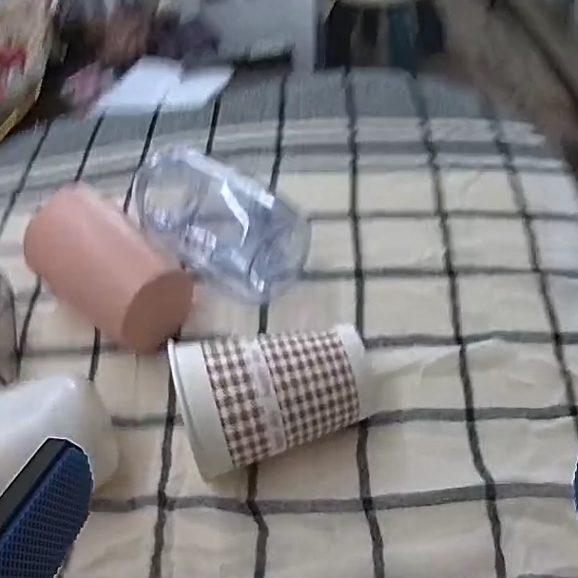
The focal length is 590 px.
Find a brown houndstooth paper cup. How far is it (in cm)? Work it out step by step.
Location: (263, 396)
Opposite edges: (182, 413), (367, 376)
Span in the image = √((367 − 182)² + (413 − 376)²) = 189 px
Physical span ≈ 9.0 cm
Distance from the camera = focal length × physical span ÷ span in the image = 590 × 9.0 ÷ 189 = 28.1 cm
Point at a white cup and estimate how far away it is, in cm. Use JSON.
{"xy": [20, 418], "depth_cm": 25.7}
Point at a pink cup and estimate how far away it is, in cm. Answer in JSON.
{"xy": [84, 246], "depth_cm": 33.4}
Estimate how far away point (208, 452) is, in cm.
25.8
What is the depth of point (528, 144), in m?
0.46
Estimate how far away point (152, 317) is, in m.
0.34
